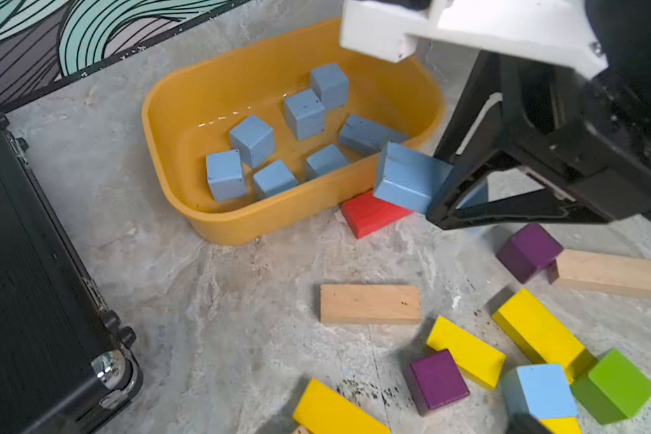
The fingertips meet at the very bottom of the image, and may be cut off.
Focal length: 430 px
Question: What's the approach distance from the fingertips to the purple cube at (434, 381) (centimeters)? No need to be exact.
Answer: Still 13 centimeters.

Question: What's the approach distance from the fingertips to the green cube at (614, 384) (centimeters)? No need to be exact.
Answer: Still 13 centimeters.

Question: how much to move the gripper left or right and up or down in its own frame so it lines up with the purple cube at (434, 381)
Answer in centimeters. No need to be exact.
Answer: Go 10 centimeters to the right and 15 centimeters down.

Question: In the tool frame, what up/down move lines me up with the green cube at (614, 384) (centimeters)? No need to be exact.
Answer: In the gripper's own frame, the vertical correction needed to align with the green cube at (614, 384) is 14 centimeters down.

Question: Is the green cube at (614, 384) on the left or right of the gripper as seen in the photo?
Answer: Right!

